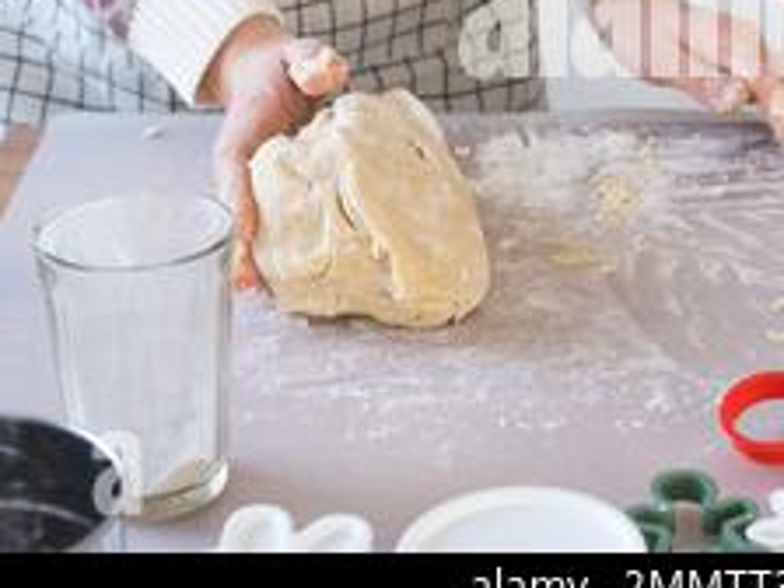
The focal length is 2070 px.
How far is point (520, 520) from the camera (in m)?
0.715
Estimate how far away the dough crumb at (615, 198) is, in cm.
108.2
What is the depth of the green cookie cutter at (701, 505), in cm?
77.6
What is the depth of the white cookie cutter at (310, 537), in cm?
74.8
